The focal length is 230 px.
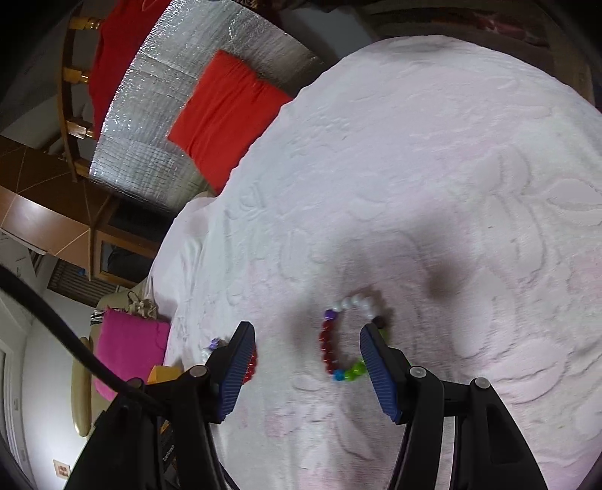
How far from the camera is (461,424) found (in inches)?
1.98

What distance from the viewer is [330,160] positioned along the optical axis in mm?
252

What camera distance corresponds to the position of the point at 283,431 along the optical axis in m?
0.177

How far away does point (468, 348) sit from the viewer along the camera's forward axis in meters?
0.103

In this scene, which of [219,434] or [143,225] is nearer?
[219,434]

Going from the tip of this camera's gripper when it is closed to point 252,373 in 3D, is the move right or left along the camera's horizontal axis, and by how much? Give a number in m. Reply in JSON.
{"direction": "left", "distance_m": 0.059}

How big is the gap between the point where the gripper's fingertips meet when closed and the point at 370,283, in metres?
0.068

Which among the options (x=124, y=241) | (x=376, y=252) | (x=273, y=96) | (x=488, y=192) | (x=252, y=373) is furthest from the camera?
(x=124, y=241)

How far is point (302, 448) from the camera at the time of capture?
156mm

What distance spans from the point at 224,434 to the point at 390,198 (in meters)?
0.351

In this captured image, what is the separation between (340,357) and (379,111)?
26.2 cm

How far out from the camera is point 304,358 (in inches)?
7.51

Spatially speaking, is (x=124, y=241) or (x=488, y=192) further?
(x=124, y=241)

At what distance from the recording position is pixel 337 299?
188 mm

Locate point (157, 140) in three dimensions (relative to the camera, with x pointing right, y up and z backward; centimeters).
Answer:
(-60.9, 51.3, -71.5)

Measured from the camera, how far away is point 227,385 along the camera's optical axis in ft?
0.240

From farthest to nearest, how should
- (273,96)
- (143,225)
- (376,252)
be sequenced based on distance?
1. (143,225)
2. (273,96)
3. (376,252)

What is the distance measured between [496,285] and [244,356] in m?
0.142

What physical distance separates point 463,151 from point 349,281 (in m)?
0.144

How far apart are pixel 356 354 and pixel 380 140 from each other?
20.2 cm

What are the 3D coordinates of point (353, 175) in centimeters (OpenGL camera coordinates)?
(4.9, 8.9, -21.6)

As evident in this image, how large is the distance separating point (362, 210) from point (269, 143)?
0.342m

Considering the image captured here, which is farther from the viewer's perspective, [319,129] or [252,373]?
[319,129]

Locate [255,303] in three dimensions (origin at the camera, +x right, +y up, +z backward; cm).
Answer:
(-5.8, -4.6, -26.8)

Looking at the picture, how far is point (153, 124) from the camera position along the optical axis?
64.9 cm

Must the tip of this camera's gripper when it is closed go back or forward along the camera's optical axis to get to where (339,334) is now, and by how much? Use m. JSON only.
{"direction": "forward", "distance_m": 0.047}

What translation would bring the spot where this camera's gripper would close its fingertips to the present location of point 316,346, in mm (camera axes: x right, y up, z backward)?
(9, -32, -58)
